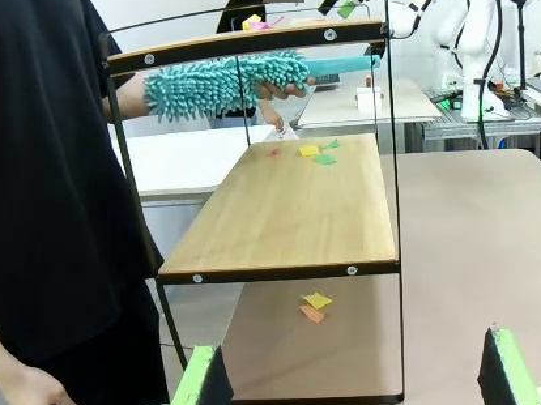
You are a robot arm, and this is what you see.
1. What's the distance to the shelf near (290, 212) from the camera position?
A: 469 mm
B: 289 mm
A
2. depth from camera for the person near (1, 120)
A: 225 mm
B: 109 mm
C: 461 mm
C
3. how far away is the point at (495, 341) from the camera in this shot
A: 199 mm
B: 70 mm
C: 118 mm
C
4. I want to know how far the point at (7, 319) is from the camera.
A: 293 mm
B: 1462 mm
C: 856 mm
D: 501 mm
D
